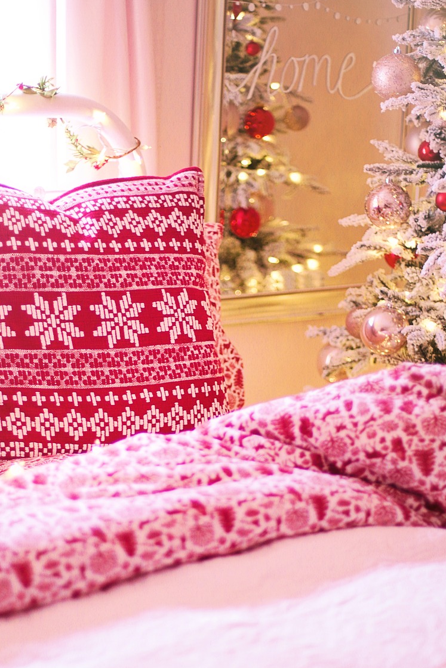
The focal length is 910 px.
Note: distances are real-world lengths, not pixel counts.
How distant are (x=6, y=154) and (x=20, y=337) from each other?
1.23m

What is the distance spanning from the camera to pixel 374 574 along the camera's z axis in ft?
3.27

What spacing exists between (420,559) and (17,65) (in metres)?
1.90

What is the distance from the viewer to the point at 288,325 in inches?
124

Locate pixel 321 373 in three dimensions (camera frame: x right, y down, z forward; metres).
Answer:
(0.29, 0.12, 2.65)

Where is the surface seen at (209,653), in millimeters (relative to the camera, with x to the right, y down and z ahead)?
(-13, 294, 814)

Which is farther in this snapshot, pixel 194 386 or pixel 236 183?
pixel 236 183

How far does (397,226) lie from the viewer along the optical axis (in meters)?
2.44

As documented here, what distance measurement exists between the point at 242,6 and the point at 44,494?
2.09 metres

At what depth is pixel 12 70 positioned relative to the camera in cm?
249

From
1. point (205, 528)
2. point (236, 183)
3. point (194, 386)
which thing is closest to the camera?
point (205, 528)

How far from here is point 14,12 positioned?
2.46 m

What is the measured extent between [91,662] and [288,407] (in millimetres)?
579

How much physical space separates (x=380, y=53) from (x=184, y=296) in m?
1.85

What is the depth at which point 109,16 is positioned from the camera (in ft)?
8.33

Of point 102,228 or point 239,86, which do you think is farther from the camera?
point 239,86

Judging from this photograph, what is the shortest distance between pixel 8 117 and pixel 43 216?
0.42 m

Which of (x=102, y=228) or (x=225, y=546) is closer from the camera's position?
(x=225, y=546)

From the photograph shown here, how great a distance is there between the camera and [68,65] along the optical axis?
2467 millimetres

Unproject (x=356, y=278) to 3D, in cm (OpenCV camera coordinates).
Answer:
(48, -20, 327)

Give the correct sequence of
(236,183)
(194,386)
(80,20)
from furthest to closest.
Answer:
(236,183), (80,20), (194,386)

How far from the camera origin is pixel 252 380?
3098 mm

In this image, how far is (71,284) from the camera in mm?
1502
